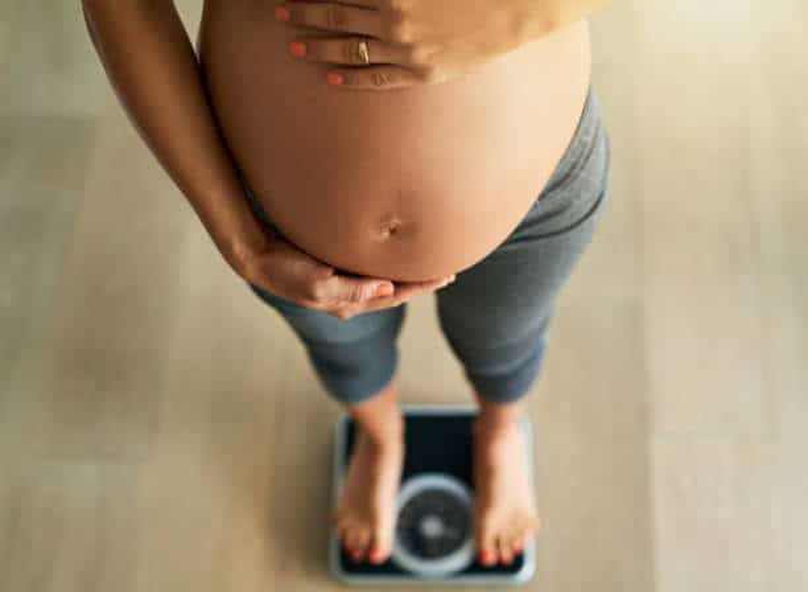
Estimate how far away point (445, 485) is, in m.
1.105
